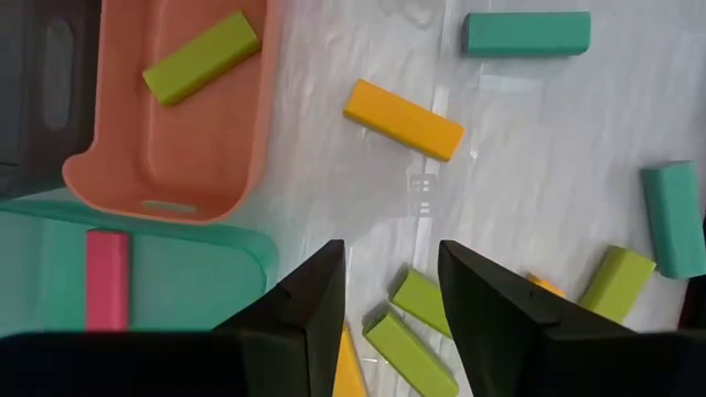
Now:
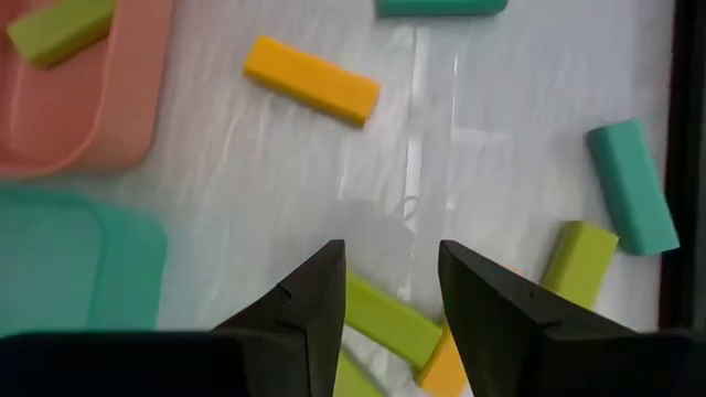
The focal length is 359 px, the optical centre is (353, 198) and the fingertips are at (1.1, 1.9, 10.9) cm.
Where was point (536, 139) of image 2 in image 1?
[593, 174]
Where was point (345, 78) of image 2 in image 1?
[434, 123]
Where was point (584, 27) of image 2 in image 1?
[655, 66]
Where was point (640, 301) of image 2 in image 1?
[666, 315]
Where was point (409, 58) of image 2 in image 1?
[489, 97]
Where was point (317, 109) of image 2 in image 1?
[407, 146]
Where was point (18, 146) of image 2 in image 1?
[158, 183]
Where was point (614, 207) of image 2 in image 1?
[657, 236]
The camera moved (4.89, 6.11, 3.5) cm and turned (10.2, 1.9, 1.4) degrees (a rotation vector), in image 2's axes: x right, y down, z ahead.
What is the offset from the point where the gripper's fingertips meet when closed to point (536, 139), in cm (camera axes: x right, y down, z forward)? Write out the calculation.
In image 1: (593, 174)
Lens distortion: small
Corrected for the turn = (593, 174) rotated by (-10.2, -1.9, -1.4) degrees = (577, 232)
Disparity in y = 232 - 139 = 93 px
Pixels from centre = 232 - 198 = 34 px
Depth = (focal length * move down - pixels from centre * move ahead) / disparity = (359 * 6.11 - 34 * 3.5) / 93 = (2193.49 - 119) / 93 = 2074.49 / 93 = 22.3 cm
Right of the camera = (x - centre x) * depth / focal length = (536 - 353) * 22.3 / 359 = 11.4 cm
Down from the camera = (y - centre y) * depth / focal length = (139 - 198) * 22.3 / 359 = -3.7 cm
From the fingertips = (right, down, depth) - fingertips = (11.4, -3.7, 22.3) - (1.1, 1.9, 10.9) = (10.3, -5.6, 11.4) cm
Between the fingers? no
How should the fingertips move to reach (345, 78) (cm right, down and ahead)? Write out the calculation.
In image 1: (434, 123)
Lens distortion: small
Corrected for the turn = (434, 123) rotated by (-10.2, -1.9, -1.4) degrees = (419, 187)
Disparity in y = 187 - 78 = 109 px
Pixels from centre = 187 - 198 = -11 px
Depth = (focal length * move down - pixels from centre * move ahead) / disparity = (359 * 6.11 - (-11) * 3.5) / 109 = (2193.49 - (-38.5)) / 109 = 2231.99 / 109 = 20.5 cm
Right of the camera = (x - centre x) * depth / focal length = (345 - 353) * 20.5 / 359 = -0.5 cm
Down from the camera = (y - centre y) * depth / focal length = (78 - 198) * 20.5 / 359 = -6.9 cm
From the fingertips = (right, down, depth) - fingertips = (-0.5, -6.9, 20.5) - (1.1, 1.9, 10.9) = (-1.6, -8.8, 9.6) cm
Between the fingers? no
